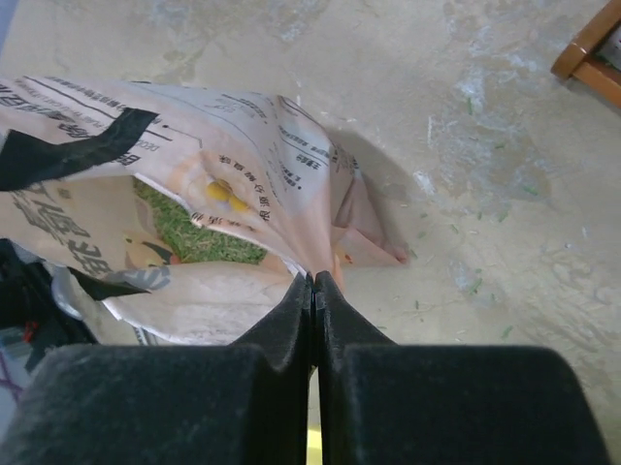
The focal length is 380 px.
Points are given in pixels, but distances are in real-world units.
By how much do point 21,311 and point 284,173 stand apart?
489 mm

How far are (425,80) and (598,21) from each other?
104 millimetres

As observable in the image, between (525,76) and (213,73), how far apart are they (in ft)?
0.870

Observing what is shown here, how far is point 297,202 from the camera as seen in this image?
18.0cm

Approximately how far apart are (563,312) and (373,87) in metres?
0.211

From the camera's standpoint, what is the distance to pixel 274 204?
0.549ft

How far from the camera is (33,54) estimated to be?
18.85 inches

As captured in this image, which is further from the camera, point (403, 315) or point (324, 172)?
point (403, 315)

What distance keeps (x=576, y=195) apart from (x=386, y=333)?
0.166m

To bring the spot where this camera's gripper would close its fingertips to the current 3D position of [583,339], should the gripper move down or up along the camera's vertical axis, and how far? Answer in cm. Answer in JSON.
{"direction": "down", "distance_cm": 5.2}

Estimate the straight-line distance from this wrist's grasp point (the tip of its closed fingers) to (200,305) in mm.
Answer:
53

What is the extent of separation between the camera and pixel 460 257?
278 millimetres

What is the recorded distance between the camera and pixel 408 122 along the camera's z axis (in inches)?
11.30

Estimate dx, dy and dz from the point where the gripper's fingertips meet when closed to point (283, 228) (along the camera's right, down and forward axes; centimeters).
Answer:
(-1.3, -2.0, 1.3)

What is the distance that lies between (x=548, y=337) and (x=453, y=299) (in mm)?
66

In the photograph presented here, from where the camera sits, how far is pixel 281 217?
166 millimetres

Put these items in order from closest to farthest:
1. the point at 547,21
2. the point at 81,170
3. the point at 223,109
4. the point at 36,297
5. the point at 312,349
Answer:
1. the point at 312,349
2. the point at 81,170
3. the point at 223,109
4. the point at 547,21
5. the point at 36,297

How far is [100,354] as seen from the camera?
0.035 meters

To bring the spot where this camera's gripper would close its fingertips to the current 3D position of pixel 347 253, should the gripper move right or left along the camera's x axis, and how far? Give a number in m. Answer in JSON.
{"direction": "right", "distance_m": 0.024}

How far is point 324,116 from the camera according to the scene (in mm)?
315

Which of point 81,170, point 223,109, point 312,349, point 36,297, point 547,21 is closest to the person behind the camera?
point 312,349

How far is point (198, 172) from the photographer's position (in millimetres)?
156

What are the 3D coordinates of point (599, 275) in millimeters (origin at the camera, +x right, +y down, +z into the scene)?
(182, 24, 242)

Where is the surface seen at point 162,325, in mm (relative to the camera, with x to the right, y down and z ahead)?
(-63, 36, 155)

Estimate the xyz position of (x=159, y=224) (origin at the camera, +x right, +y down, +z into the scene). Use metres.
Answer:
(-0.080, -0.007, 0.192)

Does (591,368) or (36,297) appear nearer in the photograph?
(591,368)
